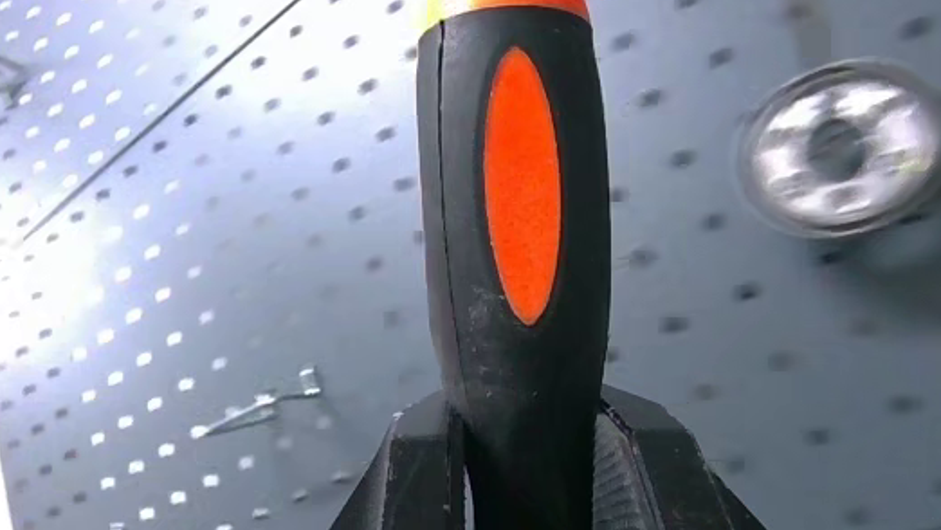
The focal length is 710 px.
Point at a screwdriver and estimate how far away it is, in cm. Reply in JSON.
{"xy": [518, 256], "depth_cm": 8.3}
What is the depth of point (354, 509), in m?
0.073
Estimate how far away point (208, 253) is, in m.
0.344
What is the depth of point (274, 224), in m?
0.325
